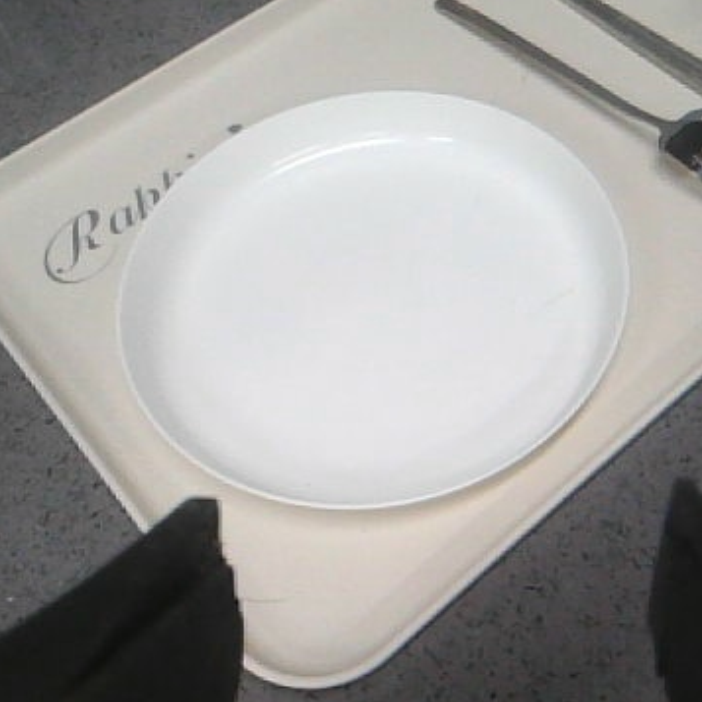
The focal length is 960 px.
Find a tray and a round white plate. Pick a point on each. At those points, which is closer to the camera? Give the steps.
Tray: at (337, 586), depth ≈ 30.4 cm
Round white plate: at (376, 293), depth ≈ 36.3 cm
Comparison: 30.4 < 36.3
Closer: tray
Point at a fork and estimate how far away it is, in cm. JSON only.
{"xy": [695, 140], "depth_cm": 38.2}
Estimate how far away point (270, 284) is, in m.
0.369
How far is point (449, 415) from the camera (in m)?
0.333
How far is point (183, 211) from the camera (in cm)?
37.5
